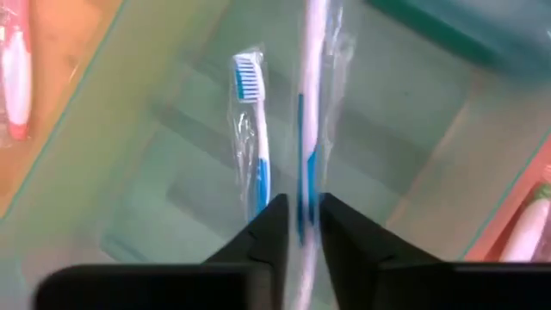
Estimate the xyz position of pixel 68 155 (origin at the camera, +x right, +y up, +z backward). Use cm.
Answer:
(-14.6, -0.1, -18.9)

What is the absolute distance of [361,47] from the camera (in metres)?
0.17

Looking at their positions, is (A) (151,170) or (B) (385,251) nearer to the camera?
(B) (385,251)

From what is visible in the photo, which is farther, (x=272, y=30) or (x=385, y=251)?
(x=272, y=30)

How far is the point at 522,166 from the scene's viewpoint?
16.1 cm

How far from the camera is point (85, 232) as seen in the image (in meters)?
0.19

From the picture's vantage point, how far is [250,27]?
0.578ft

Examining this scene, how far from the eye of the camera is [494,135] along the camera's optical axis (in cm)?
16.1

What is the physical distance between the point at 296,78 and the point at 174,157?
94mm

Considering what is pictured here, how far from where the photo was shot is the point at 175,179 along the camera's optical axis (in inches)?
7.26

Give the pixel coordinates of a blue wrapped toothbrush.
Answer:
(308, 129)

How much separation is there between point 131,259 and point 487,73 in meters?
0.25

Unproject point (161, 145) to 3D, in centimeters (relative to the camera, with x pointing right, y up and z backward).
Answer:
(-7.9, 0.6, -18.4)

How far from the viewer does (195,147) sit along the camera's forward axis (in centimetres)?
18.2

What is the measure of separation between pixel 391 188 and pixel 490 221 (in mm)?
61

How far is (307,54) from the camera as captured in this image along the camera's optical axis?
168 millimetres

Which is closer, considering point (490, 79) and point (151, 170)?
point (490, 79)

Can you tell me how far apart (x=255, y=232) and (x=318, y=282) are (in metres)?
0.12
